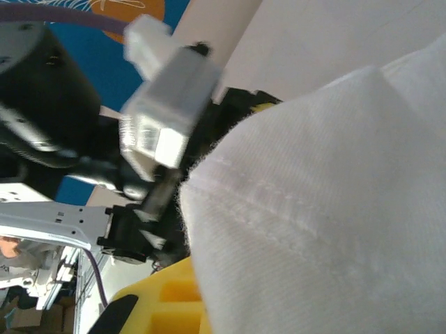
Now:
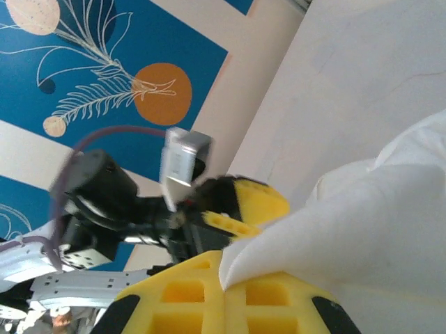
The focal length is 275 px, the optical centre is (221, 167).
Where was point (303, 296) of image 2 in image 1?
on the gripper
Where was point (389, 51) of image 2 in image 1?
out of view
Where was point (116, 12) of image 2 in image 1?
out of view
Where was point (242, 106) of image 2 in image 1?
[224, 32]
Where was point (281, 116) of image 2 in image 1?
[267, 44]
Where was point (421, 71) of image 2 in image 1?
out of view
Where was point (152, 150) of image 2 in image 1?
[116, 76]
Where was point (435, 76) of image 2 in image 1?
out of view
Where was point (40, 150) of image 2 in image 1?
out of view
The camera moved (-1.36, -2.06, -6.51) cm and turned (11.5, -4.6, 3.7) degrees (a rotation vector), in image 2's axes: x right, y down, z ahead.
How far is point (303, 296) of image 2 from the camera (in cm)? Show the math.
In image 1: it moves with the camera, so can't triangulate
Estimated depth ~ 6.3 cm
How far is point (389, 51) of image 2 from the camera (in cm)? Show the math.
In image 1: out of view, so can't triangulate
Estimated depth ~ 42.1 cm
